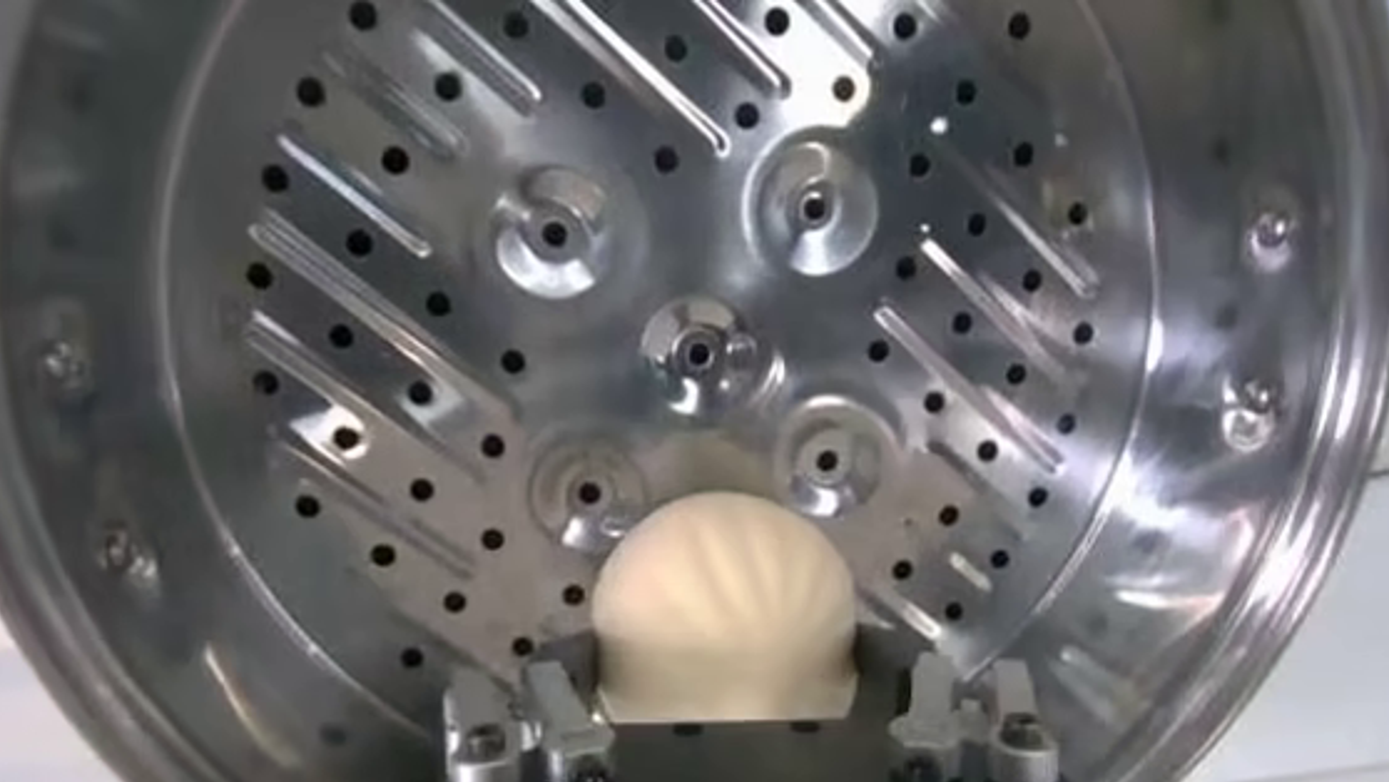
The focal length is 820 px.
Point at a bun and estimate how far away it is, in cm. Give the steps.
Location: (723, 606)
Edges: (591, 607), (857, 607)
Size in the image = 857 - 591 = 266 px
Real size ~ 7.6 cm
Depth = focal length * real size / size in the image = 820 * 7.6 / 266 = 23.4 cm
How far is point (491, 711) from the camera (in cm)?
16.4
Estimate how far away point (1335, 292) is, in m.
0.182
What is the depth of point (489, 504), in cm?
23.9
